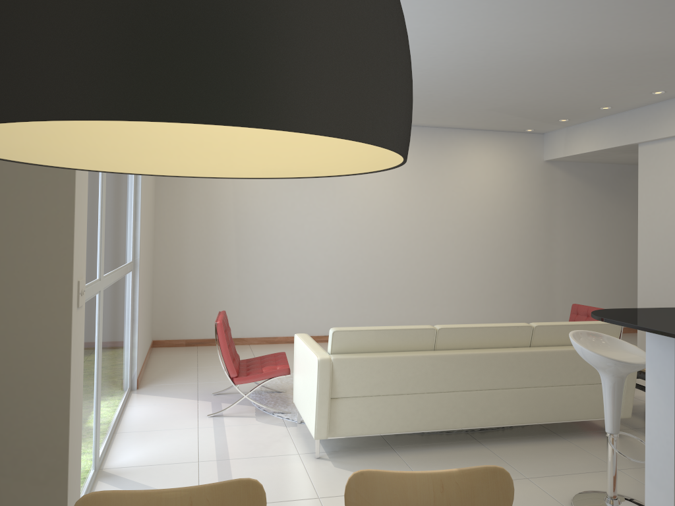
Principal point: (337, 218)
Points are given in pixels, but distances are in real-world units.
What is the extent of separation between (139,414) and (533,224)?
21.4 ft

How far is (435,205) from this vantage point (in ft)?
28.8

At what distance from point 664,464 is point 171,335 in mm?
6277

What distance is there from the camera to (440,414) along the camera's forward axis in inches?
168

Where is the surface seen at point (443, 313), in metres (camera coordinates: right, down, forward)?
(1.59, 1.43, 8.79)

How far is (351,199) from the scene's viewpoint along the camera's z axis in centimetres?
849

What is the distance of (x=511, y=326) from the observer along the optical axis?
436 cm

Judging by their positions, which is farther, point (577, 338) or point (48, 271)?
point (577, 338)

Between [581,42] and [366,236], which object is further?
[366,236]

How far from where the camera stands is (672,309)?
3.13 metres

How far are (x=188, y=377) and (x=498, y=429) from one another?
3.29 m

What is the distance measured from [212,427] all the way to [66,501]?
2610 mm

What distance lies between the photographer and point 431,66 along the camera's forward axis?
5.61 meters

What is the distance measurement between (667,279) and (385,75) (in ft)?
24.2

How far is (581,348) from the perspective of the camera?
3.34 meters

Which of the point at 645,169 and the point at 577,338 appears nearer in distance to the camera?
the point at 577,338

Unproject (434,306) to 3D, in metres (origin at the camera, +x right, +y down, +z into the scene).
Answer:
(1.46, 1.32, 8.76)

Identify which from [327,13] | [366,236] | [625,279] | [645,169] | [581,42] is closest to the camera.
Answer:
[327,13]

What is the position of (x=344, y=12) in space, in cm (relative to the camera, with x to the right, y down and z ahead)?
(1, -21, 59)

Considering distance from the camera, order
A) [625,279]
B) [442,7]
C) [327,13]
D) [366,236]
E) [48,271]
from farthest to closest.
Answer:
1. [625,279]
2. [366,236]
3. [442,7]
4. [48,271]
5. [327,13]

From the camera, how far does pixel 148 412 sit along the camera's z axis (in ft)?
16.7

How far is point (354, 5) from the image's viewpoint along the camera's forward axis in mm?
603

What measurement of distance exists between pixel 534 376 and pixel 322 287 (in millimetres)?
4329
